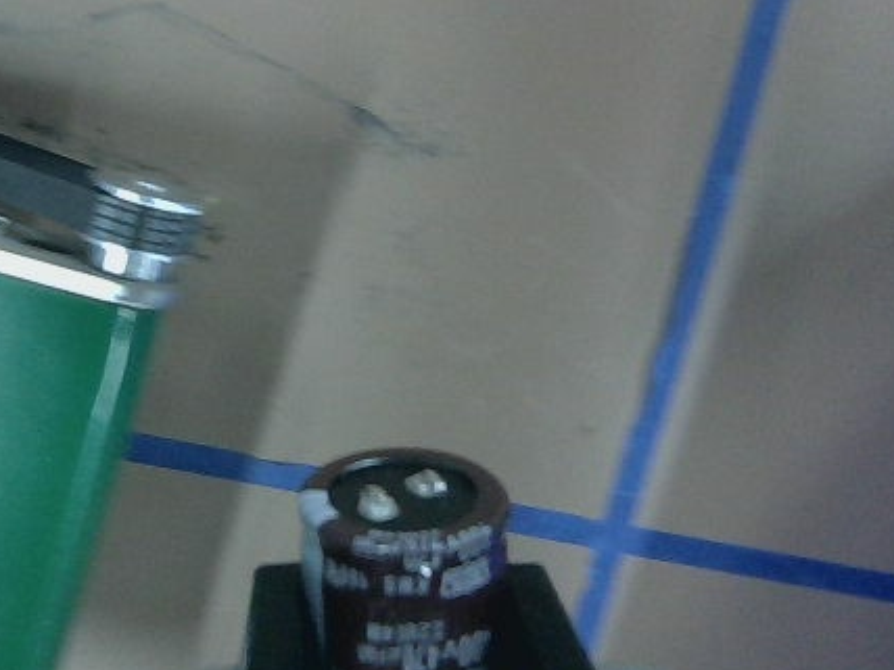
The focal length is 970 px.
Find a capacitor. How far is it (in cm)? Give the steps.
Pixel: (402, 524)
Edge pixels: (309, 606), (493, 608)
Size in the image = √((493 - 309)² + (608 - 606)²) = 184 px
True size ≈ 2.6 cm
Distance = focal length × true size / size in the image = 970 × 2.6 / 184 = 13.7 cm
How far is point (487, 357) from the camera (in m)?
0.298
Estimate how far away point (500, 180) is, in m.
0.287
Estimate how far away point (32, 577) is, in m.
0.238
